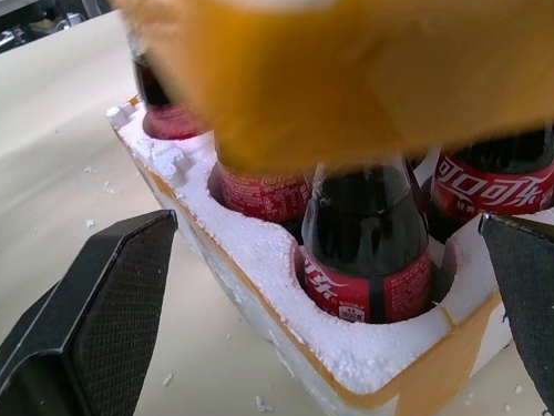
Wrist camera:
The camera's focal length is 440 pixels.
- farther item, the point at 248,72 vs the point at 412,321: the point at 412,321
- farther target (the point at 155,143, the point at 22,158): the point at 22,158
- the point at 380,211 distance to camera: 146 millimetres
